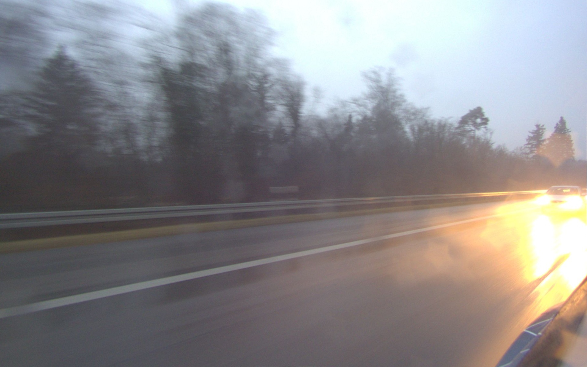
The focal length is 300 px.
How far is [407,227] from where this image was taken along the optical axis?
32.7ft

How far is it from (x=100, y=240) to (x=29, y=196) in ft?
25.5

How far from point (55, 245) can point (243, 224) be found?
5.07m

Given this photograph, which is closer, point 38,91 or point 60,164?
point 60,164

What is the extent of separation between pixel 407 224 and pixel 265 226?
201 inches

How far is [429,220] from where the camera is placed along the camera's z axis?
11.7m

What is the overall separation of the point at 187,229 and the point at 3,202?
31.8 ft

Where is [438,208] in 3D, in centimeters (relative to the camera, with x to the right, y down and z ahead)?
(853, 158, 1737)

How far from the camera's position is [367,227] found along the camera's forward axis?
398 inches

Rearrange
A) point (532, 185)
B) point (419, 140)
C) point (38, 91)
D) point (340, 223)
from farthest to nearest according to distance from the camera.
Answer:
1. point (419, 140)
2. point (532, 185)
3. point (38, 91)
4. point (340, 223)

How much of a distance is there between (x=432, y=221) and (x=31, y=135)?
17706 millimetres

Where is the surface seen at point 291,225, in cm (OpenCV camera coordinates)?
(6, 150, 1038)

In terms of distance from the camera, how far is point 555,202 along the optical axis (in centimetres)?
1568

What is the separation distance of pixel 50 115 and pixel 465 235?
1662 cm

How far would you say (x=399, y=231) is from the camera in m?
9.16

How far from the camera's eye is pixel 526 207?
1828 cm

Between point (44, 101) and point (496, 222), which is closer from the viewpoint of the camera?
point (496, 222)

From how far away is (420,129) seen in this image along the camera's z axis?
64073 millimetres

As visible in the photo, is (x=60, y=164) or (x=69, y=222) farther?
(x=60, y=164)

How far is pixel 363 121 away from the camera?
27891 mm

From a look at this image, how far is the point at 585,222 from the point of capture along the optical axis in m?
11.7

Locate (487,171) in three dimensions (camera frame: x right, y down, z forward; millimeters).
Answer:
(49433, -2123, 75797)

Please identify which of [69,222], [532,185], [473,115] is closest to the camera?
[69,222]
